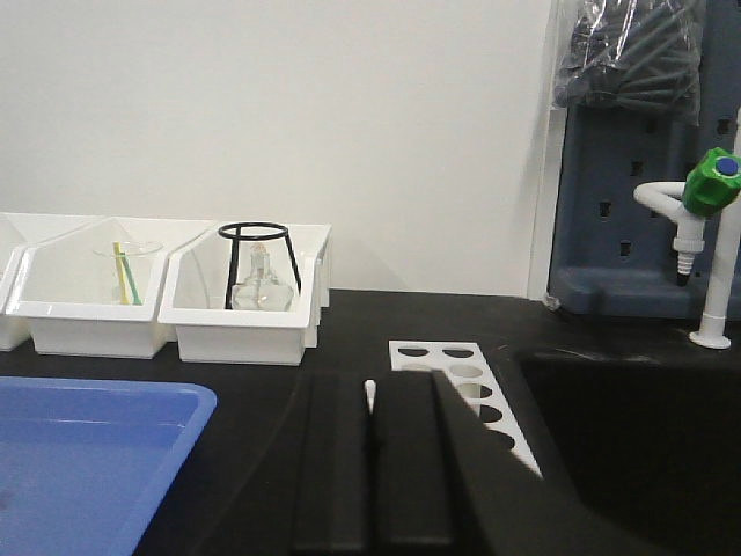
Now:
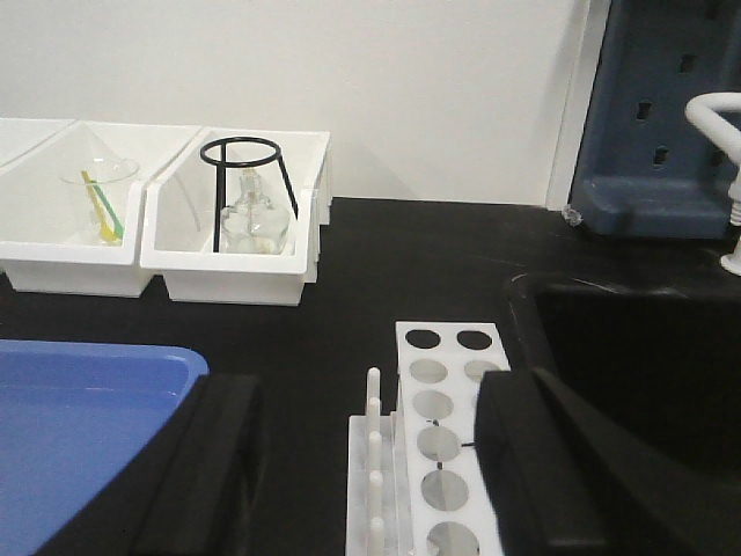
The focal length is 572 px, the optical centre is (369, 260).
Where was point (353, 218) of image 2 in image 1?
[351, 303]
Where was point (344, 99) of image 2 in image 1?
[344, 200]
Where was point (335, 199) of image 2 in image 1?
[334, 290]
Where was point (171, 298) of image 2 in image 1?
[182, 358]
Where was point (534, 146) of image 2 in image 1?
[512, 242]
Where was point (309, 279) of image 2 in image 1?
[310, 344]
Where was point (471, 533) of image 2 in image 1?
hidden
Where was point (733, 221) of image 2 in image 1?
[683, 275]
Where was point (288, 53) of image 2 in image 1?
[297, 162]
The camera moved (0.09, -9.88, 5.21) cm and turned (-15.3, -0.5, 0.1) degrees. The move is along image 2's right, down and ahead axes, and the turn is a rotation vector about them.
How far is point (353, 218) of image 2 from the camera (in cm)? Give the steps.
Match in image 1: (351, 303)
Lens distortion: small
With the camera's turn undone = (351, 303) rotated by (15.3, 0.5, -0.1) degrees = (356, 149)
Shift in y = 149 − 218 = -69 px
Pixels from centre = 149 − 260 = -111 px
Depth = (focal length × move down − pixels from centre × move ahead) / shift = (572 × (-9.88) − (-111) × 5.21) / (-69) = (-5651.36 − (-578.31)) / (-69) = -5073.05 / (-69) = 73.5 cm
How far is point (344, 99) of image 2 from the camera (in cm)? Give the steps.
Match in image 1: (344, 200)
Lens distortion: small
With the camera's turn undone = (344, 200) rotated by (15.3, 0.5, -0.1) degrees = (347, 37)
Shift in y = 37 − 99 = -62 px
Pixels from centre = 37 − 260 = -223 px
Depth = (focal length × move down − pixels from centre × move ahead) / shift = (572 × (-9.88) − (-223) × 5.21) / (-62) = (-5651.36 − (-1161.83)) / (-62) = -4489.53 / (-62) = 72.4 cm
